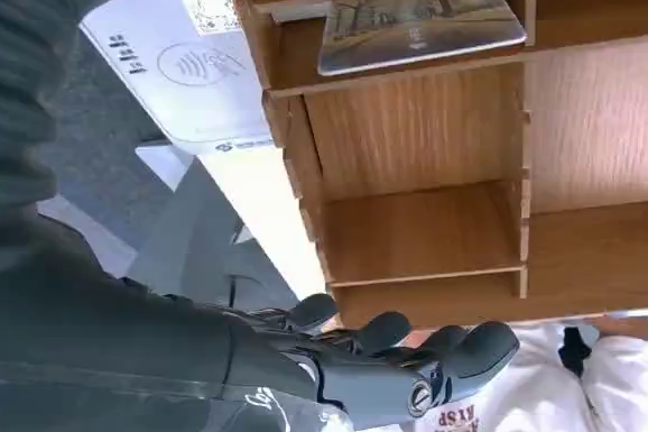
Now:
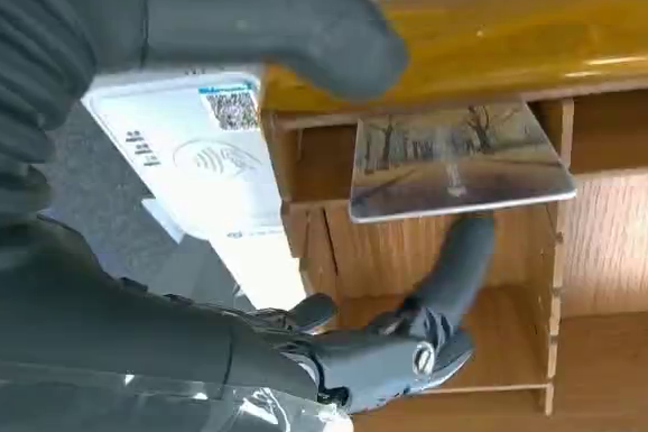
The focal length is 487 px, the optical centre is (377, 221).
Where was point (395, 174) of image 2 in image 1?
[361, 38]
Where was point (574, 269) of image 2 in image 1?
[549, 164]
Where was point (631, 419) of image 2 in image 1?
[600, 299]
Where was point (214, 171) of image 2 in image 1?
[198, 76]
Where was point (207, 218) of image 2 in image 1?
[196, 129]
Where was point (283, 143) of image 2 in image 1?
[259, 27]
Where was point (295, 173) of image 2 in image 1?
[273, 61]
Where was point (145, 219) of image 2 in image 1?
[140, 169]
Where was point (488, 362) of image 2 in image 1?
[465, 248]
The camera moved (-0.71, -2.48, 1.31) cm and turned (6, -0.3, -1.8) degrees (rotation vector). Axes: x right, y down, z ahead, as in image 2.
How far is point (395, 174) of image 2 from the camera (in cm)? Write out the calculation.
Match in image 1: (361, 38)
Lens distortion: small
Without the rotation = (361, 38) rotated by (-6, 0.3, 1.8) degrees = (369, 94)
Parallax in y = 94 - 174 = -80 px
Pixels from centre = 94 - 221 = -127 px
Depth = (focal length * move down - pixels from centre * move ahead) / parallax = (487 * (-2.48) - (-127) * 1.31) / (-80) = (-1207.76 - (-166.37)) / (-80) = -1041.39 / (-80) = 13.0 cm
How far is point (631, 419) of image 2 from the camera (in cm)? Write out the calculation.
Match in image 1: (600, 299)
Lens distortion: small
Without the rotation = (600, 299) rotated by (-6, 0.3, 1.8) degrees = (605, 360)
Parallax in y = 360 - 419 = -59 px
Pixels from centre = 360 - 221 = 139 px
Depth = (focal length * move down - pixels from centre * move ahead) / parallax = (487 * (-2.48) - 139 * 1.31) / (-59) = (-1207.76 - 182.09) / (-59) = -1389.85 / (-59) = 23.6 cm
